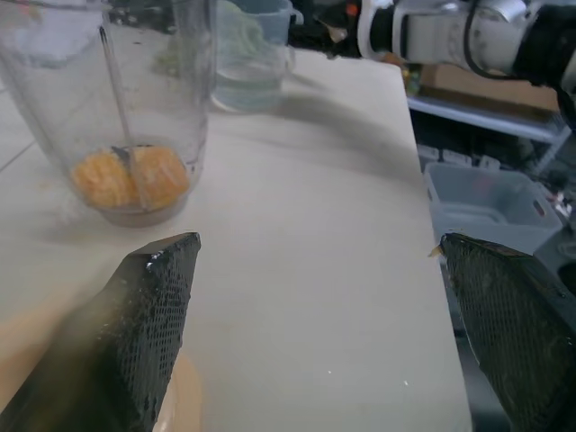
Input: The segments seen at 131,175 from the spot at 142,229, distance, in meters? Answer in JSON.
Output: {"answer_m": 0.065}
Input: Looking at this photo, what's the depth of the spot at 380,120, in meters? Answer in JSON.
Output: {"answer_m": 0.457}
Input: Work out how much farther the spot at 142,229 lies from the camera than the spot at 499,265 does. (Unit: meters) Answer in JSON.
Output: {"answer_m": 0.208}
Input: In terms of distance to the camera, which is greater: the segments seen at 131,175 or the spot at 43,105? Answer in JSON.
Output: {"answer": "segments seen at 131,175"}
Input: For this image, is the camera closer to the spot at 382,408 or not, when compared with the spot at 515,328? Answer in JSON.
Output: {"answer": false}
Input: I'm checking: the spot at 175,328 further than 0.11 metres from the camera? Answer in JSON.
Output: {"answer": false}
